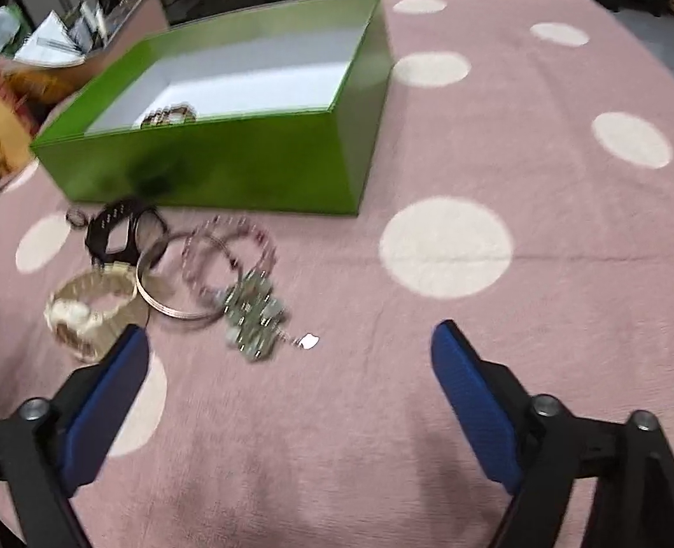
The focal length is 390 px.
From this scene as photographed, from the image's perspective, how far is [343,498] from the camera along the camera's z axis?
14.2 cm

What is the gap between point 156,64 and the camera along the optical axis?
37.1 cm

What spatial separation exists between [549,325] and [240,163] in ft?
0.605

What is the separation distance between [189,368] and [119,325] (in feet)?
0.149

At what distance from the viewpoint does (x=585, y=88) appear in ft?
0.867

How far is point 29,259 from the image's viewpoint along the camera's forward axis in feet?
0.869

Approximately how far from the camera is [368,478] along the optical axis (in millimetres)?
146

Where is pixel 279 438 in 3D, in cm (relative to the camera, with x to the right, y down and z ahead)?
(-2.3, 7.3, 16.2)

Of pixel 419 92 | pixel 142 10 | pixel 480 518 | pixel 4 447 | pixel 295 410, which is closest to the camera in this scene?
pixel 4 447

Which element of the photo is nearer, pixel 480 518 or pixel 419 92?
pixel 480 518

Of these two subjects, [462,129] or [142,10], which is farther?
[142,10]

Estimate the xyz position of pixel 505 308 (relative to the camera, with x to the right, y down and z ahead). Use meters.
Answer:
(0.082, 0.019, 0.178)

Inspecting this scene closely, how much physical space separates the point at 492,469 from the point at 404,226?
161mm

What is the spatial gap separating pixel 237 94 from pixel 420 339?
0.297 meters

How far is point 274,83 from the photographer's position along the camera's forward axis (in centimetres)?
34.4

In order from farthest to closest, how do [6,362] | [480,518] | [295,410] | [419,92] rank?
[419,92], [6,362], [295,410], [480,518]

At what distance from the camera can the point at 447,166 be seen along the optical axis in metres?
0.239

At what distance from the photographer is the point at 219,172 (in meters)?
0.221

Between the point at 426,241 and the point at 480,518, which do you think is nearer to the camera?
the point at 480,518

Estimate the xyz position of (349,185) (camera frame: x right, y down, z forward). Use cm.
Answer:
(0.7, -4.7, 20.8)

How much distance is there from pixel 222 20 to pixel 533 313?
370 mm

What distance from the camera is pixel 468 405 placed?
91 millimetres

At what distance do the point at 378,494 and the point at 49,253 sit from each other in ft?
0.988
